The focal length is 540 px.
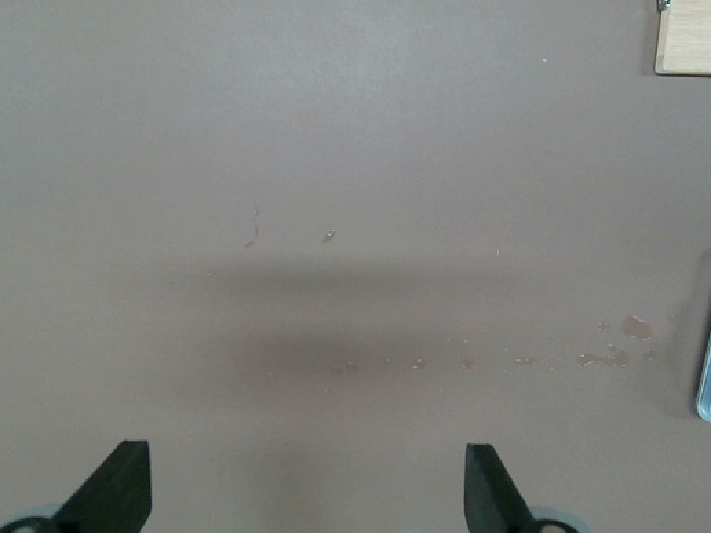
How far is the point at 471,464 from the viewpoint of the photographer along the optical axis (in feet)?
0.486

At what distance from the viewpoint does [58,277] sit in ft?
1.944

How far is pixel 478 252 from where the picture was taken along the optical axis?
58.6 centimetres

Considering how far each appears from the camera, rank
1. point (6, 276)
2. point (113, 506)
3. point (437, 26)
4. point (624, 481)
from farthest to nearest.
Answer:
point (624, 481), point (6, 276), point (437, 26), point (113, 506)

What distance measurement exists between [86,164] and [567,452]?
0.638 m

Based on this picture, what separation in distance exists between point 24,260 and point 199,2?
1.128 feet

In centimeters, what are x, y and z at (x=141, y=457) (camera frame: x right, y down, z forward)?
(-5.9, 5.2, 14.5)

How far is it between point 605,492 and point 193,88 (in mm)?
663

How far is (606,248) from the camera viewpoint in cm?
58.4

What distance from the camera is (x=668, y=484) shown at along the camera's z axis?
0.648 metres

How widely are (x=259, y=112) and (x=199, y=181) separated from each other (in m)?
0.099

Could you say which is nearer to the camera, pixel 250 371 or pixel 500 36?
pixel 500 36

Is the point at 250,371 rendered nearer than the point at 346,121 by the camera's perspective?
No

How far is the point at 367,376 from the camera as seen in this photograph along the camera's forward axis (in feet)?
2.030

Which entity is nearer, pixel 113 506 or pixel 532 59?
pixel 113 506

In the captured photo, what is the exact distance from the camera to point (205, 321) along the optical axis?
60.4cm

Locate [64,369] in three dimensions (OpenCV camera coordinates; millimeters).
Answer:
(-342, 121, 618)

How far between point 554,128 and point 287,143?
280 mm

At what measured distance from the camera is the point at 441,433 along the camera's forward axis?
2.082 ft

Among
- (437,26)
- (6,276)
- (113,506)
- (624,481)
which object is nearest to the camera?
(113,506)

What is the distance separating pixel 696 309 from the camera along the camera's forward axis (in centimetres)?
59.9

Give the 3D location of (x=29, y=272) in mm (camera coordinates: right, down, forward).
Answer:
(-369, 6, 591)

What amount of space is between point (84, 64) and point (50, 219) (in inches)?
6.79
